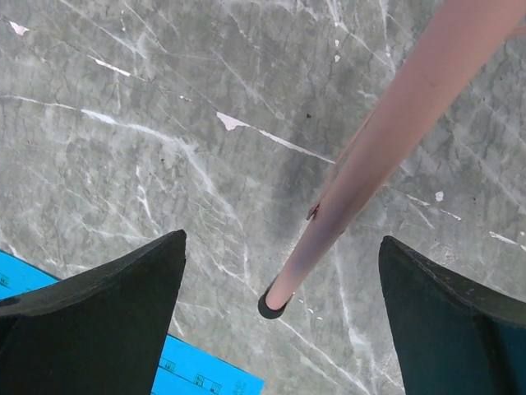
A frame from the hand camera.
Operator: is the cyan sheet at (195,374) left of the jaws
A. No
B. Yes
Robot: B. Yes
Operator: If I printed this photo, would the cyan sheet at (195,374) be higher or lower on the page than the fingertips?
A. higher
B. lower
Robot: B. lower
